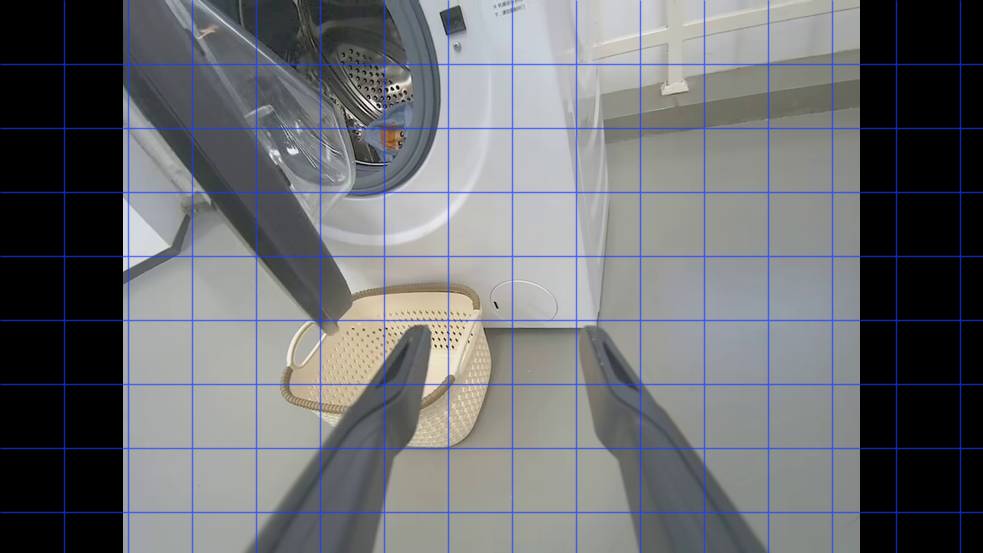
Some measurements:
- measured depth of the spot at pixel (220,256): 1237 mm
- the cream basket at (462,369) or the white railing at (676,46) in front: The cream basket
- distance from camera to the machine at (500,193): 438 mm
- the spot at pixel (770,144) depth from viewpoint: 803 mm
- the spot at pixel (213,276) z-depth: 1138 mm
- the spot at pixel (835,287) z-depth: 486 mm
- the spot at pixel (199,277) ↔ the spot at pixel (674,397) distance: 1343 mm
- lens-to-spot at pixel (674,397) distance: 443 mm
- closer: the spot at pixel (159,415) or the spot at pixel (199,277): The spot at pixel (159,415)
